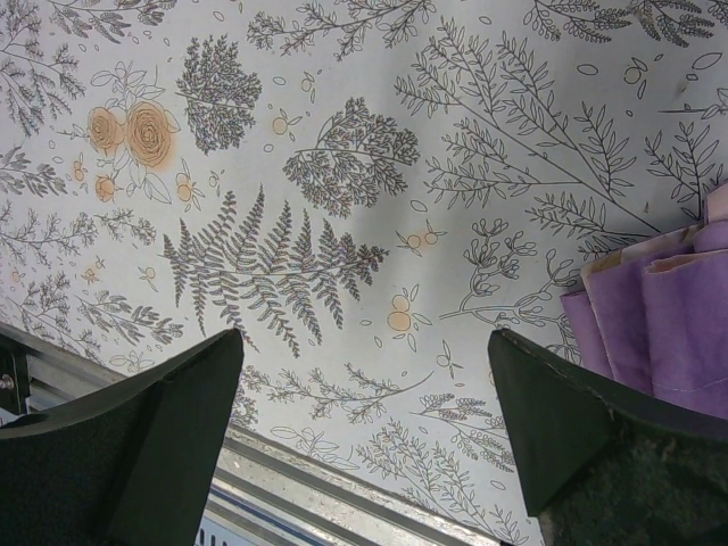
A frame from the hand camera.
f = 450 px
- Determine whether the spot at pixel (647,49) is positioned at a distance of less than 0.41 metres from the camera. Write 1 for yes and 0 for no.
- 1
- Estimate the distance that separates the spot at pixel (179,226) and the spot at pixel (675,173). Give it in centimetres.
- About 26.4 centimetres
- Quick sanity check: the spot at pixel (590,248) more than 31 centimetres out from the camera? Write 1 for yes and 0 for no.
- 0
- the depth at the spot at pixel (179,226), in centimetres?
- About 28.2 centimetres
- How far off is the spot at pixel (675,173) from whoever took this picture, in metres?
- About 0.173 metres
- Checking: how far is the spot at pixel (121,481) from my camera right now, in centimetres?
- About 7.7 centimetres
